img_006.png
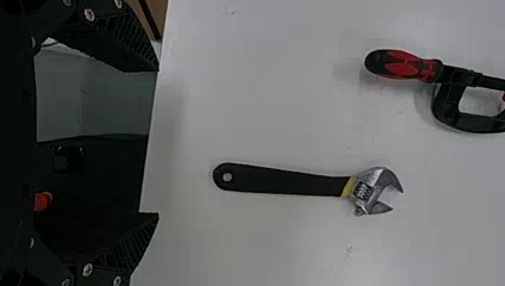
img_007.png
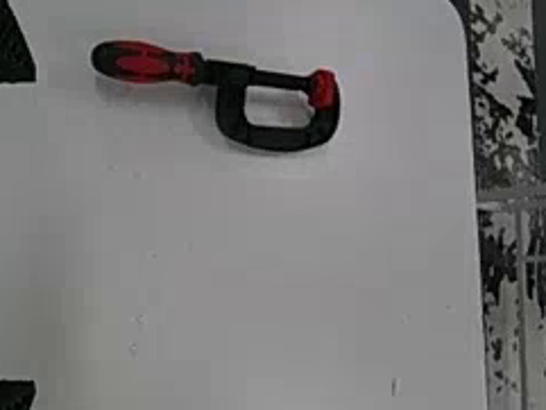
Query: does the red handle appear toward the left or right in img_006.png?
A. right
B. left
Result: A.
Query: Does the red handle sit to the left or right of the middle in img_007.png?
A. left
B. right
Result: A.
